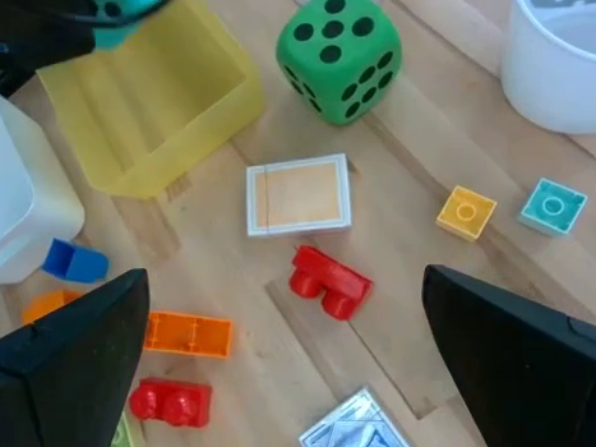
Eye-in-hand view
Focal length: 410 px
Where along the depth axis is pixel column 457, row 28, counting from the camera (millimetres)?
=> 393mm
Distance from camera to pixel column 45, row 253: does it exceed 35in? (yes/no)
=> no
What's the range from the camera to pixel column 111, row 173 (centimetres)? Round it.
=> 41cm
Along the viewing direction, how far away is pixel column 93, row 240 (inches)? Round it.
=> 17in
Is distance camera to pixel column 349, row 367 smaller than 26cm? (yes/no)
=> no
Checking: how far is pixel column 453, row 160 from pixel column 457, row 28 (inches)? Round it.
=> 5in
